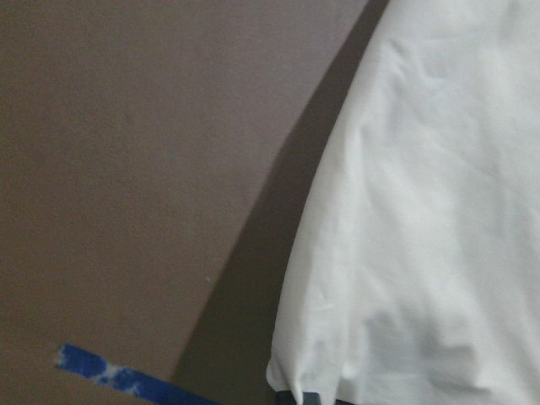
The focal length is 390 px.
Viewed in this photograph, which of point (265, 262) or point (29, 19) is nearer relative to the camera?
point (29, 19)

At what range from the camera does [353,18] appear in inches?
8.47

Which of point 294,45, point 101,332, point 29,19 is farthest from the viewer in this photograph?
point 294,45

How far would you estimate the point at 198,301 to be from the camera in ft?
0.65

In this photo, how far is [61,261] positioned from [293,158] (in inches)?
4.81

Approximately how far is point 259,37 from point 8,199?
5.43 inches

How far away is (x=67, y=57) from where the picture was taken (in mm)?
168

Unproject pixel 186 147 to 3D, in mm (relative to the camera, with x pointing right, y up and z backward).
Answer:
(-41, 28, -191)

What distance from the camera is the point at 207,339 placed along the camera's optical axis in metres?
0.20

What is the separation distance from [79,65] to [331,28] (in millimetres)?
128

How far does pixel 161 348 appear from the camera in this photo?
7.64 inches

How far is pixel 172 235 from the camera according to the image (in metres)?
0.19

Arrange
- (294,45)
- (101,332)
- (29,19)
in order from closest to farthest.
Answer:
1. (29,19)
2. (101,332)
3. (294,45)

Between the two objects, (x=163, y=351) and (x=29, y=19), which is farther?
(x=163, y=351)

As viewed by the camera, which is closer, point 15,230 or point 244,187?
point 15,230

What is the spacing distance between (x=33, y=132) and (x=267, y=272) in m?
0.13

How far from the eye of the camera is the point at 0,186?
16.4 cm

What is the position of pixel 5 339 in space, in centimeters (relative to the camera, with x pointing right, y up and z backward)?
(-11.5, -5.9, -17.0)

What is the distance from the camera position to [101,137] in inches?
6.96

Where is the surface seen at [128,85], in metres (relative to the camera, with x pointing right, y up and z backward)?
(-0.064, 0.054, -0.179)

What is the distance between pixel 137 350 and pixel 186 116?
11.6cm

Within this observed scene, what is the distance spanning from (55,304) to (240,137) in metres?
0.12

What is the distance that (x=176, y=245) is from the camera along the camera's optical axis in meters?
0.19
